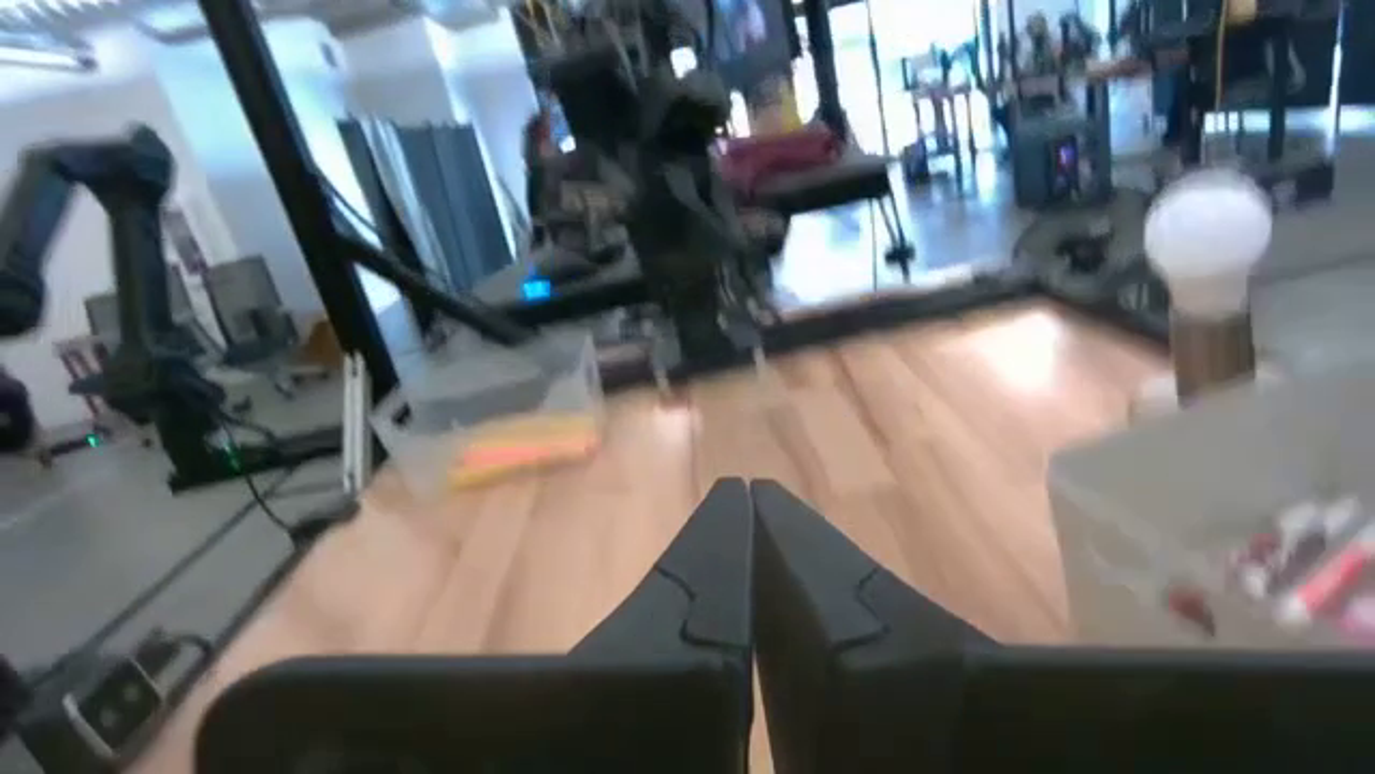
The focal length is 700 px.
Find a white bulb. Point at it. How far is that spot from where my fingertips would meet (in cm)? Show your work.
Where the fingertips would meet: pixel (749, 511), depth ≈ 10.9 cm
White bulb: pixel (1210, 222), depth ≈ 37.9 cm
Forward = object depth − fingertip depth = 37.9 − 10.9 = 27.0 cm
Right of the fingertips ≈ 27.9 cm
Down from the fingertips ≈ -11.1 cm
Total distance = √(forward² + right² + down²) = √(27.0² + 27.9² + (-11.1)²) = 40.4 cm
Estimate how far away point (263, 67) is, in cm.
65.8
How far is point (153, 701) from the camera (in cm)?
39.8
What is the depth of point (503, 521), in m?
0.551
